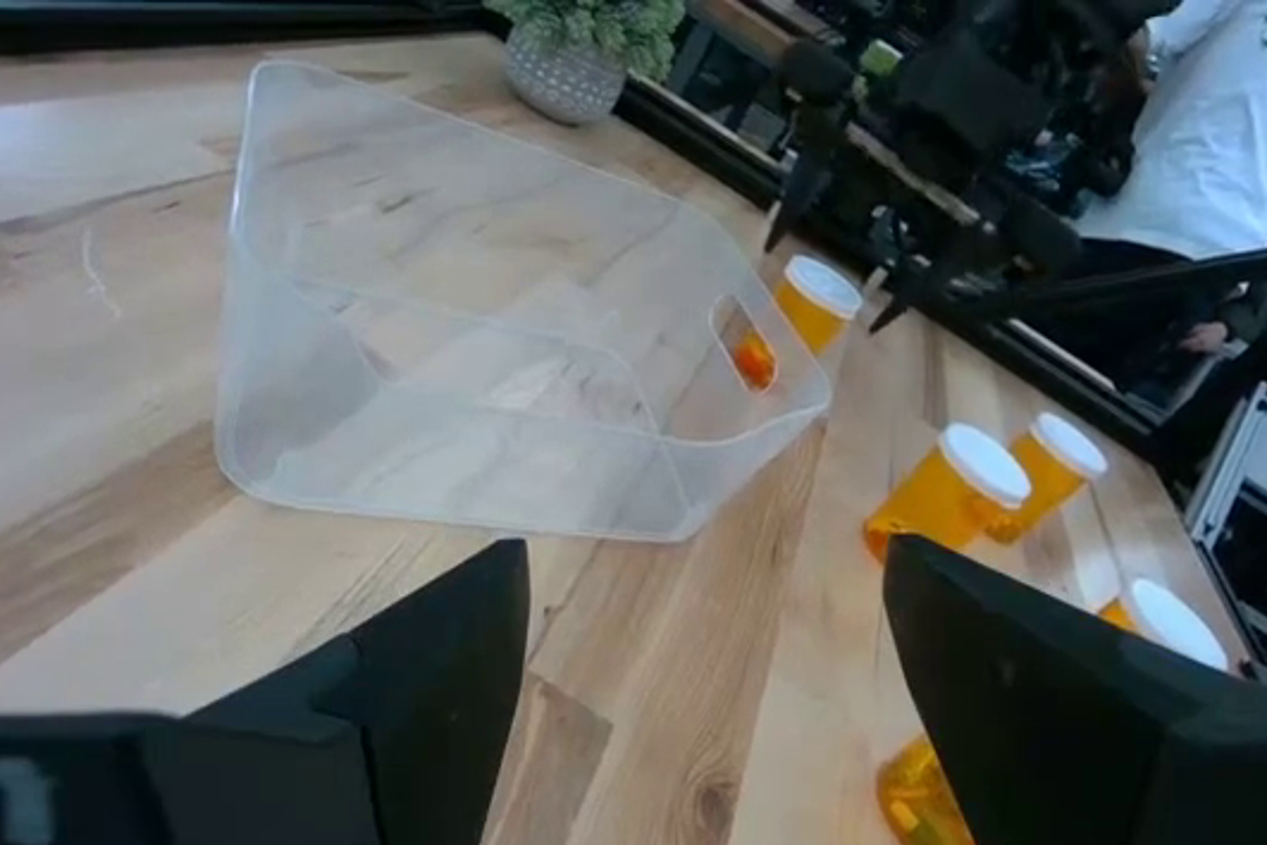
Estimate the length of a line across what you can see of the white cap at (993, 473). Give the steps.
Actual size ≈ 4.5 cm
Endpoints: (947, 427), (1023, 503)
Size in pixels = sqrt((1023 - 947)^2 + (503 - 427)^2) = 107 px
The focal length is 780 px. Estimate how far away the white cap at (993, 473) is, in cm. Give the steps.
Depth = focal length * actual size / size in pixels = 780 * 4.5 / 107 = 32.8 cm
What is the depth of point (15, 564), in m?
0.183
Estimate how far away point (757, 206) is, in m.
0.699
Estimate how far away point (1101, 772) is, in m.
0.063
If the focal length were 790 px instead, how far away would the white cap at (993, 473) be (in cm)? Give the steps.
Depth = focal length * actual size / size in pixels = 790 * 4.5 / 107 = 33.2 cm
